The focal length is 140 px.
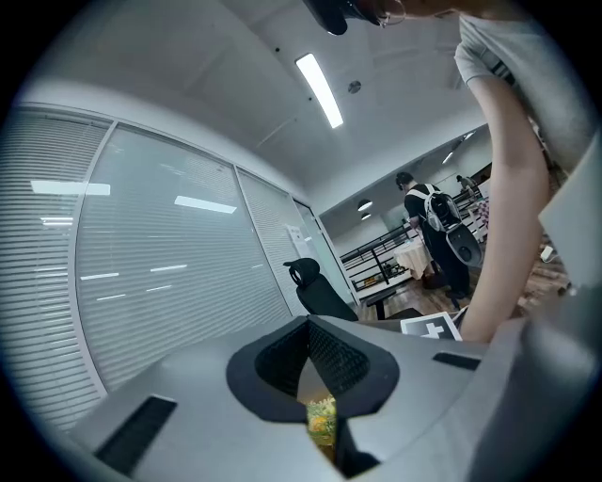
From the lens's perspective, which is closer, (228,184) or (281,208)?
(228,184)

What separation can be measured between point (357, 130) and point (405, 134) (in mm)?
1064

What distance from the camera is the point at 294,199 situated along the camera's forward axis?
2.341 m

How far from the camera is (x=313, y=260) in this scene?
3.084 feet

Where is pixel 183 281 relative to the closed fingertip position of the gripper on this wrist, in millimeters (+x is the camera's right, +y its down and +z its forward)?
(-527, 117, 388)

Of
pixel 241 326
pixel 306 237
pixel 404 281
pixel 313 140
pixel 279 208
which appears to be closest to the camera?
pixel 241 326

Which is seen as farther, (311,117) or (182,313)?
(311,117)

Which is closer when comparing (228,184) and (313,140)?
(228,184)

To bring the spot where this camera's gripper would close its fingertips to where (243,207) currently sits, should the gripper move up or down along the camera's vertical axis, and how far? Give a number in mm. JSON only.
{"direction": "up", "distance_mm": 339}

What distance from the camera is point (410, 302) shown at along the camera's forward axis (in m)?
1.626

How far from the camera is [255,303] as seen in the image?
2.512 feet

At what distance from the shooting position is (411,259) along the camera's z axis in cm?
157.7

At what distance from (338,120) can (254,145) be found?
4.257ft

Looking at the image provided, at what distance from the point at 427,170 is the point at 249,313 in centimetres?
606.9

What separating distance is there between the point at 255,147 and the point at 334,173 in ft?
5.823

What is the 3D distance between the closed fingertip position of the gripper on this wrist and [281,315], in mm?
892

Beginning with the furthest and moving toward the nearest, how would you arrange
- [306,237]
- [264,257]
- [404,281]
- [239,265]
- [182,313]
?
[404,281] > [306,237] > [264,257] > [239,265] > [182,313]

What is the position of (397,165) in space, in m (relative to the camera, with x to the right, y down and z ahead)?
(1.909, -1.580, 2.360)

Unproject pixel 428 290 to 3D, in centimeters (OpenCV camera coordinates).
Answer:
(182.8, 69.6, 161.8)

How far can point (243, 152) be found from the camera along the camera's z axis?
1.489 m

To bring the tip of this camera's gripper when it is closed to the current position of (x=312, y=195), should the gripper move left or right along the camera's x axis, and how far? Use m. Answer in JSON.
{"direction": "right", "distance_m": 0.207}

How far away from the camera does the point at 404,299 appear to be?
1.773m

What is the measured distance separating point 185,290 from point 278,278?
0.643m

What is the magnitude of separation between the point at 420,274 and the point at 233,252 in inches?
81.94

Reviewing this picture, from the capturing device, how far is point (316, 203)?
308.3cm

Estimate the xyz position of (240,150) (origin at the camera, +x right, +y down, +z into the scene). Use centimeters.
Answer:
(-76.5, -112.8, 146.1)

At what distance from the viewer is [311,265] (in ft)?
2.894
